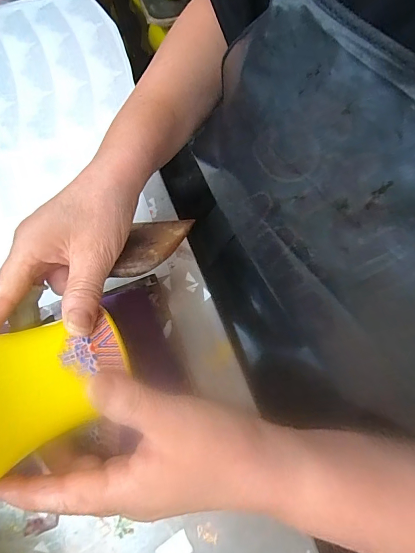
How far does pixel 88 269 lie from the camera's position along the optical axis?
235 mm

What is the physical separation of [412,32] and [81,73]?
0.359m

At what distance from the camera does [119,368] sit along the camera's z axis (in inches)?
9.20

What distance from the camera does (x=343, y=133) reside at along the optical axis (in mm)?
198

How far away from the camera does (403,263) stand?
213mm

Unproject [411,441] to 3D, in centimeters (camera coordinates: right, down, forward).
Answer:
(12.5, 10.0, 28.9)

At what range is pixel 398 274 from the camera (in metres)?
0.217

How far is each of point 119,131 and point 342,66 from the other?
0.490 feet

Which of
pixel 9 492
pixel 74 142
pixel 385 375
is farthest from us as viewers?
pixel 74 142

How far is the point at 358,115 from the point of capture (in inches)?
7.49

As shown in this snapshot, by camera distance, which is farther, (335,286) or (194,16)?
(194,16)

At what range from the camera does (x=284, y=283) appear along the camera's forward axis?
10.72 inches

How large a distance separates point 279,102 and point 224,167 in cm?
6.4

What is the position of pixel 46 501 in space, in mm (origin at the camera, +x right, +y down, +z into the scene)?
(-89, 119, 218)

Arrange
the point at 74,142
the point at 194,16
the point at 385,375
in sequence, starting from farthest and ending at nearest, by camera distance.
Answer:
the point at 74,142 > the point at 194,16 > the point at 385,375

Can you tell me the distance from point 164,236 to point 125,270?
0.040m

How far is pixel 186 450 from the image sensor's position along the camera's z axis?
229 millimetres

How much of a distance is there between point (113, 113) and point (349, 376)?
1.090ft

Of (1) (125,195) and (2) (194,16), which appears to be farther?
(2) (194,16)

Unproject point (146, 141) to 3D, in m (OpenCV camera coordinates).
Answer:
(-0.044, -0.099, 0.257)

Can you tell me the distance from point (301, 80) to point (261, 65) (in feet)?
0.091

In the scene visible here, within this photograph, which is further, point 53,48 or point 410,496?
point 53,48

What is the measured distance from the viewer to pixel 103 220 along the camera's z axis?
23.6 cm
